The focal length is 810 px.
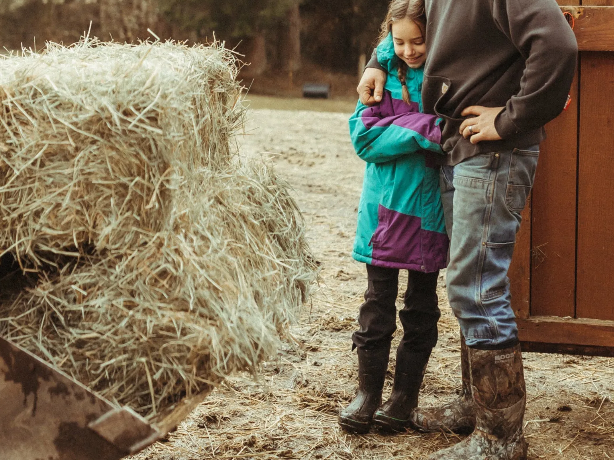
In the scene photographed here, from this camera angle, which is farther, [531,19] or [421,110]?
[421,110]

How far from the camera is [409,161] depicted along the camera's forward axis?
9.78 ft

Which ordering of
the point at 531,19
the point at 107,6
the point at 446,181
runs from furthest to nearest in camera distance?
the point at 107,6, the point at 446,181, the point at 531,19

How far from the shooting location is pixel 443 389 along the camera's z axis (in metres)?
3.66

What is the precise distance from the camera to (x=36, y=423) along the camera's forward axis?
192cm

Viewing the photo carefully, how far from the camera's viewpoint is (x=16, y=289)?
2.20 m

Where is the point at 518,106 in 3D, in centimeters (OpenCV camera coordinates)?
(65, -38, 251)

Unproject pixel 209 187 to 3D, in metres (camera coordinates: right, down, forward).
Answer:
(-0.28, -0.12, 2.30)

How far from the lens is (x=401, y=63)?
3034mm

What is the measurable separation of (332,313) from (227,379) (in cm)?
119

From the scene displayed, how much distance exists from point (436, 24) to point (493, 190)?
594 millimetres

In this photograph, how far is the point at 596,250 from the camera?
3260mm

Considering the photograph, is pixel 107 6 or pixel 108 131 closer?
pixel 108 131

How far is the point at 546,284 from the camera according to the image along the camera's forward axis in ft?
11.0

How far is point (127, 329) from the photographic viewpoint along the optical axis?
6.51 ft

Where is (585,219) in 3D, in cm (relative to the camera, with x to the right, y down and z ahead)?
(111, -4, 325)

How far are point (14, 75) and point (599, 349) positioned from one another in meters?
2.45

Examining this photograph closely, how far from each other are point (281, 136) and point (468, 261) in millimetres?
7366

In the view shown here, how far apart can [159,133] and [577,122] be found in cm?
191

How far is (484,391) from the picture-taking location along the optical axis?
2.82m

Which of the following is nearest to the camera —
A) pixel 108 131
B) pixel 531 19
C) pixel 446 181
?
pixel 108 131

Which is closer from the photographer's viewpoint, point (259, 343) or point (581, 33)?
point (259, 343)

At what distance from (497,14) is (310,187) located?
538cm
